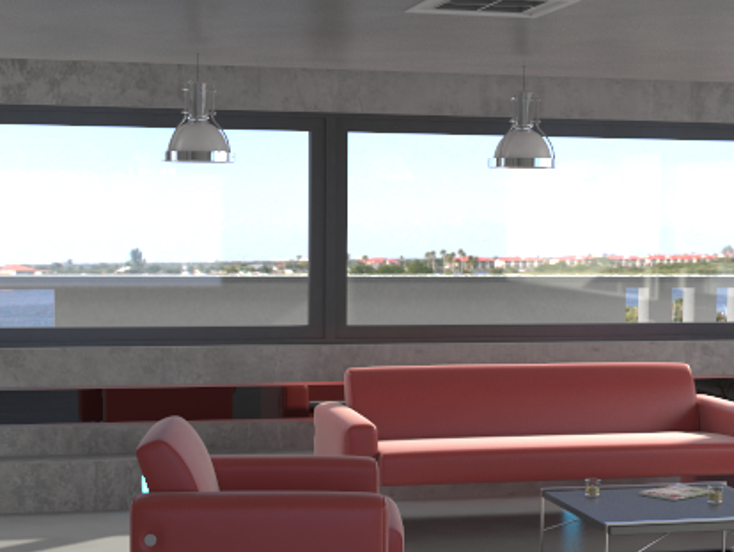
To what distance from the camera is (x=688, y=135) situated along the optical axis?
10750mm

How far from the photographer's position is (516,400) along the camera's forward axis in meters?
9.57

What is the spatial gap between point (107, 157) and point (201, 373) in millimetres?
1482

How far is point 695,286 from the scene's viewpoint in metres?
10.9

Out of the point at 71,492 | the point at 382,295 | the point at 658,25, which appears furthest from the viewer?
the point at 382,295

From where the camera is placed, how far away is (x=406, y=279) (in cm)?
1043

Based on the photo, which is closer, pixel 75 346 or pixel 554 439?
pixel 554 439

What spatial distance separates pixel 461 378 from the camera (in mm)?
9564

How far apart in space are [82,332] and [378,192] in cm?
211

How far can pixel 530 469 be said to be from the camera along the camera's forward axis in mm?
8722

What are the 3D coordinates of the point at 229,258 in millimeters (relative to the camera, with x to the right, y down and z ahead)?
(-882, -111, 10188)

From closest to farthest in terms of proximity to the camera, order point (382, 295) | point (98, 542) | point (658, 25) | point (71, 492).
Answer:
point (658, 25) → point (98, 542) → point (71, 492) → point (382, 295)

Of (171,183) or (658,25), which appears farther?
(171,183)

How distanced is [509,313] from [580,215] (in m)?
0.83

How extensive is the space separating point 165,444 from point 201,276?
3.75 metres

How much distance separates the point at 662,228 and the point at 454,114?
1703 mm

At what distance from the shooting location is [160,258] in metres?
10.1

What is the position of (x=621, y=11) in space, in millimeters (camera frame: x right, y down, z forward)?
(1033, -1070, 6388)

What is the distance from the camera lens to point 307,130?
10.2 meters

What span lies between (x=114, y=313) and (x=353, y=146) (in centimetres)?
188

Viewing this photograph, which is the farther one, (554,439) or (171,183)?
(171,183)

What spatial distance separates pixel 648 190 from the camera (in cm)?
1076

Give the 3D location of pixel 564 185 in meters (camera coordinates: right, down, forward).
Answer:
(1.34, -0.61, 10.63)
